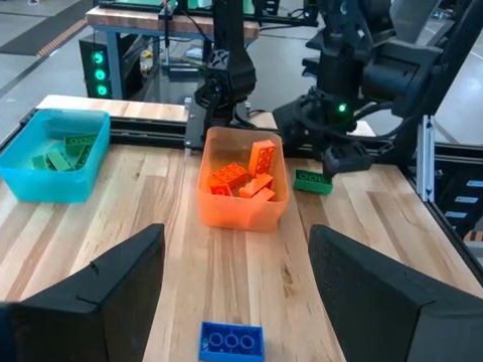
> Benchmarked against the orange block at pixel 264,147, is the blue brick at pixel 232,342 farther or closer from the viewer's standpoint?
Closer
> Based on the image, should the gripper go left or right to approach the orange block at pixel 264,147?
Right
